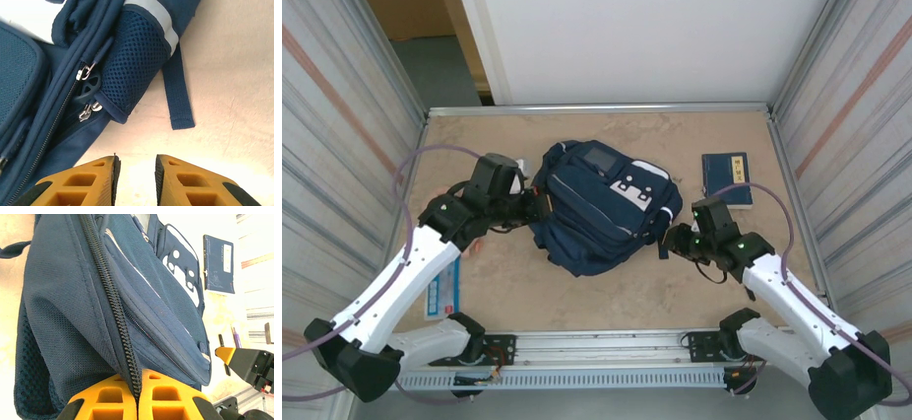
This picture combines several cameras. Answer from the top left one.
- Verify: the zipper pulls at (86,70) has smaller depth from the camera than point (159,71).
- Yes.
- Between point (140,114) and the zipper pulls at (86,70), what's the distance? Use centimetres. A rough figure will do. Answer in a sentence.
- In the real scene, point (140,114) and the zipper pulls at (86,70) are separated by 11 cm, point to point.
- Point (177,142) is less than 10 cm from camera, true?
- No.
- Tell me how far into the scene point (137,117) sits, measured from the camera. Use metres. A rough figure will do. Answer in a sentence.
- The distance between the lens and point (137,117) is 0.21 m.
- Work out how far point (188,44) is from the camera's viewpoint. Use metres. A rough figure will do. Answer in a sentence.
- The z-distance from the camera to point (188,44) is 0.18 m.
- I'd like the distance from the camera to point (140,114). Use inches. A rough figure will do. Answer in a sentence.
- Point (140,114) is at a depth of 8 in.
